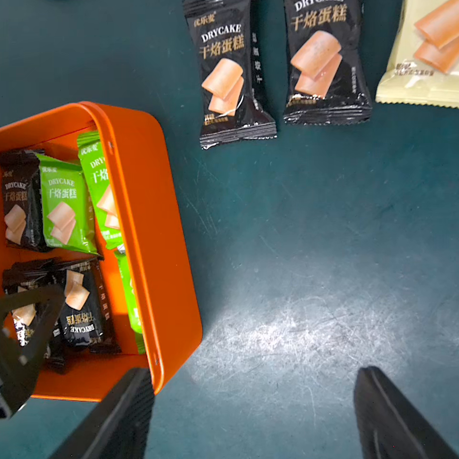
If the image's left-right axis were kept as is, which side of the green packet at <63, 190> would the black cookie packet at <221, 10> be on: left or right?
right
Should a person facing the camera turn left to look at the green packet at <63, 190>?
no
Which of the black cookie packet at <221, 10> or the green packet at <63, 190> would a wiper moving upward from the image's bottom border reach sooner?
the green packet
